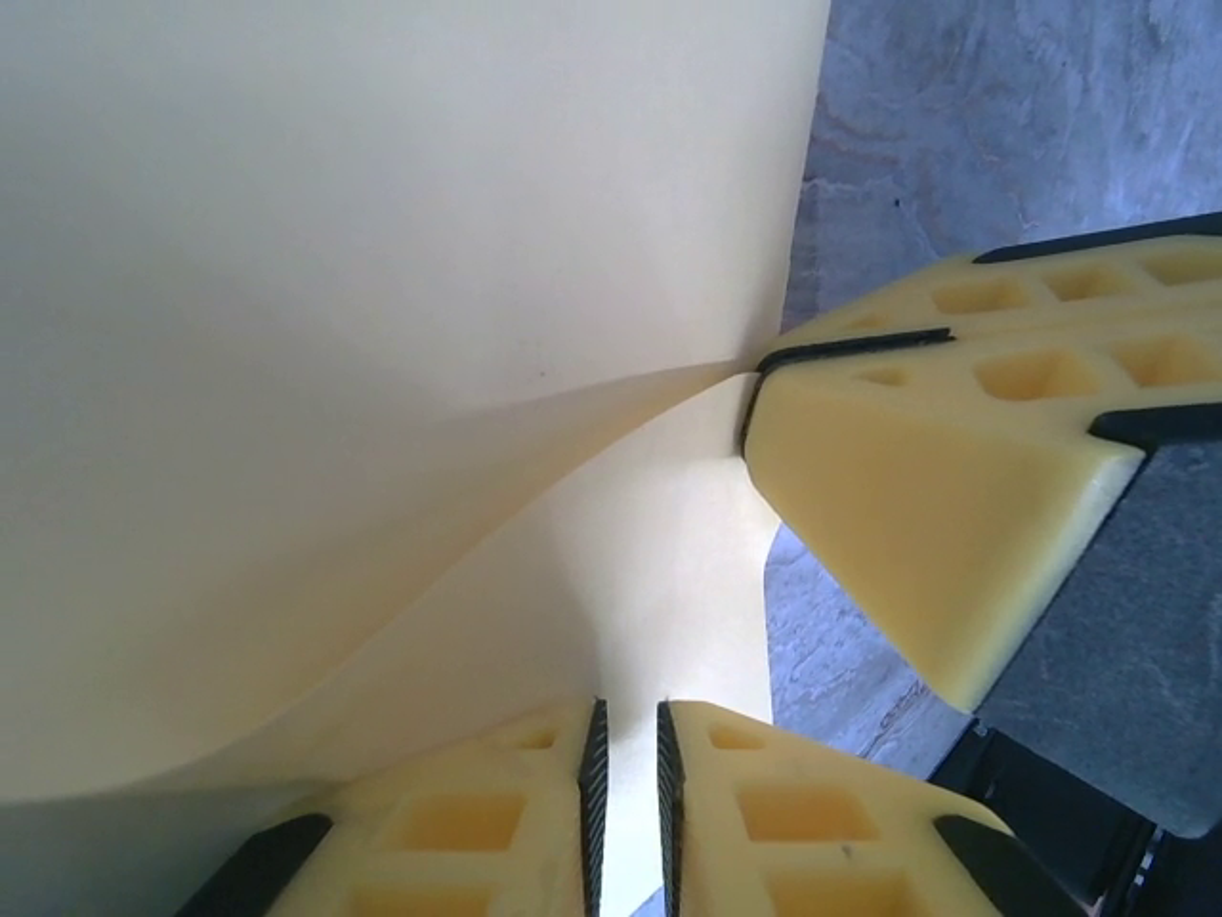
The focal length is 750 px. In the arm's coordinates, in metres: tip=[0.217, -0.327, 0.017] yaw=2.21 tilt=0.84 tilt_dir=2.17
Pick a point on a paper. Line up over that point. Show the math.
Paper: pixel (384, 287)
Going straight down, the gripper lands at: (595, 716)
Offset right in the picture ~ -0.021 m
Offset up in the picture ~ 0.061 m
Picture right, in the arm's axes = (cos(yaw), sin(yaw)) = (cos(2.21), sin(2.21)) = (-0.597, 0.803)
Picture up, in the arm's axes = (-sin(yaw), cos(yaw)) = (-0.803, -0.597)
Move = offset right * picture right + offset up * picture up = -0.021 * (-0.597, 0.803) + 0.061 * (-0.803, -0.597) = (-0.036, -0.053) m
Goal = tip + move = (0.217, -0.327) + (-0.036, -0.053) = (0.181, -0.380) m
Length of the move = sqrt((-0.036)**2 + (-0.053)**2) = 0.064 m
Lined up before moving (within 0.02 m)? 0.064 >= 0.02, so no
